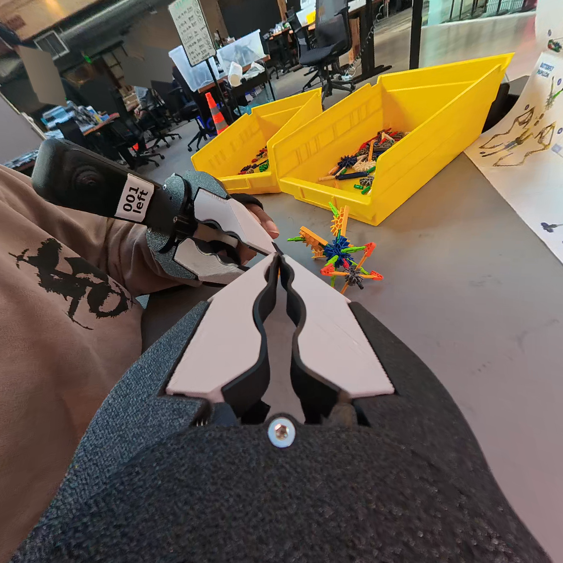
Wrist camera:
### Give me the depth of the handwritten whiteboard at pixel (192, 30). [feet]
5.4

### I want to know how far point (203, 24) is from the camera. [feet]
5.3

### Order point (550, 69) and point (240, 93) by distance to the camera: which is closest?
point (550, 69)

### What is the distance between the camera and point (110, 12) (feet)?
15.9

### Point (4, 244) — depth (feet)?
0.8

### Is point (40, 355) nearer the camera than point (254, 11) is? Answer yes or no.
yes

